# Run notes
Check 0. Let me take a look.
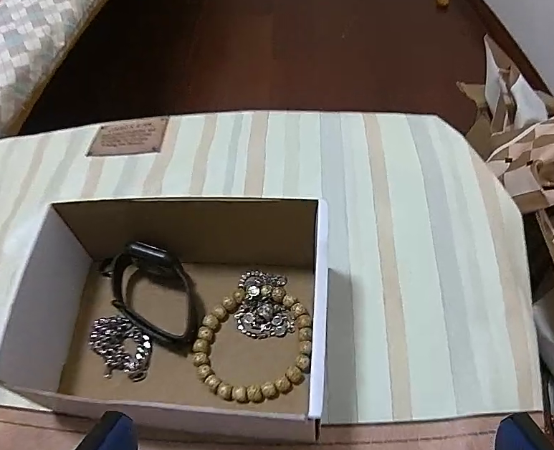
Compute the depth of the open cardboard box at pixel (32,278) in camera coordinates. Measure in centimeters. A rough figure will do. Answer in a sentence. The distance between the lens and the open cardboard box at pixel (32,278) is 24 centimetres.
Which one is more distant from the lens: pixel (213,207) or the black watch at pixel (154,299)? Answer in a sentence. Of pixel (213,207) and the black watch at pixel (154,299), the camera is farther from the black watch at pixel (154,299).
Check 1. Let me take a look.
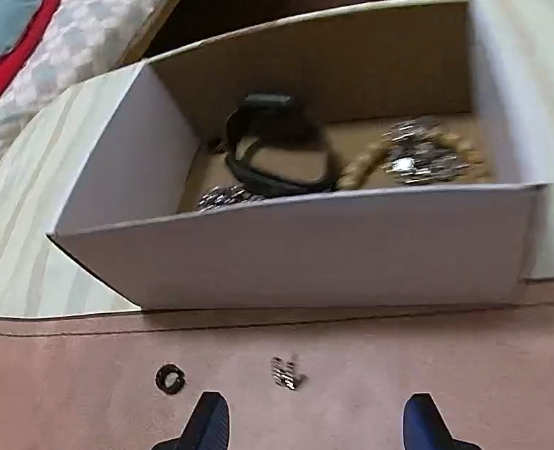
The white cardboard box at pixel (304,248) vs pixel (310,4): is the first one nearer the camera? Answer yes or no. yes
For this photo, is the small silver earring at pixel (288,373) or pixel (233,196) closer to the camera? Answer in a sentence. Between the small silver earring at pixel (288,373) and pixel (233,196), the one closer to the camera is the small silver earring at pixel (288,373).
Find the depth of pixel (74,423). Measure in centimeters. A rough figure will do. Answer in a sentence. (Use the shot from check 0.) Relative to the camera, pixel (74,423) sits at a depth of 25 centimetres.
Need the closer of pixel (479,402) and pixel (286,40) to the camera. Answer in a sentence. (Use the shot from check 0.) Out of pixel (479,402) and pixel (286,40), closest to the camera is pixel (479,402).
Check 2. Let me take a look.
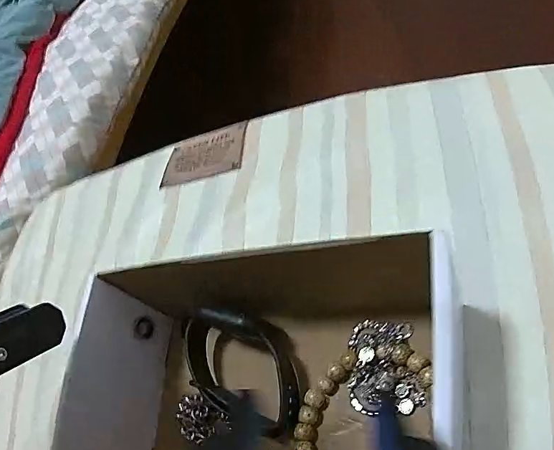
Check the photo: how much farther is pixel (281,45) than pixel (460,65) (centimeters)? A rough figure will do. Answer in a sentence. Compared with pixel (460,65), pixel (281,45) is farther from the lens by 34 centimetres.
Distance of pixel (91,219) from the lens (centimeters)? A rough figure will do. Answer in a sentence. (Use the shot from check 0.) The distance from the camera to pixel (91,219) is 27 centimetres.
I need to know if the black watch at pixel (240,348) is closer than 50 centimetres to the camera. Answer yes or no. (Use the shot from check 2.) yes
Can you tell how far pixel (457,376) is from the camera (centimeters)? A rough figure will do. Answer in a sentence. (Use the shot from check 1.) The camera sees pixel (457,376) at a depth of 15 centimetres.
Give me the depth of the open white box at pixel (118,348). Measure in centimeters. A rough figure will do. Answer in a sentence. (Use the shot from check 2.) From where the picture was taken, the open white box at pixel (118,348) is about 23 centimetres away.
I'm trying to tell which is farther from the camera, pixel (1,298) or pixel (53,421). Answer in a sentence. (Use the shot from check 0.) Checking pixel (1,298) against pixel (53,421), the farther from the camera turns out to be pixel (1,298).
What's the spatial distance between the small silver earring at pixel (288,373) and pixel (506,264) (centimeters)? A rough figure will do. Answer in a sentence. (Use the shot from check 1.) The vector from the small silver earring at pixel (288,373) to pixel (506,264) has a length of 9 centimetres.
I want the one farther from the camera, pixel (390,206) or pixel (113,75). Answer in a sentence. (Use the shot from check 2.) Measured from the camera, the farther of pixel (390,206) and pixel (113,75) is pixel (113,75).
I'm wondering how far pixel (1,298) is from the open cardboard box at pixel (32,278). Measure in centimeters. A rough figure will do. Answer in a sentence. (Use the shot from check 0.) Between the open cardboard box at pixel (32,278) and pixel (1,298), the distance is 10 centimetres.
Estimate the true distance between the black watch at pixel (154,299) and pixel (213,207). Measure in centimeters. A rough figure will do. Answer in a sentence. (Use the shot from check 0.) The direct distance between the black watch at pixel (154,299) and pixel (213,207) works out to 9 centimetres.
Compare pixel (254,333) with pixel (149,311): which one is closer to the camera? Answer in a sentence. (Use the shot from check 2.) Of pixel (254,333) and pixel (149,311), nearest the camera position is pixel (254,333).
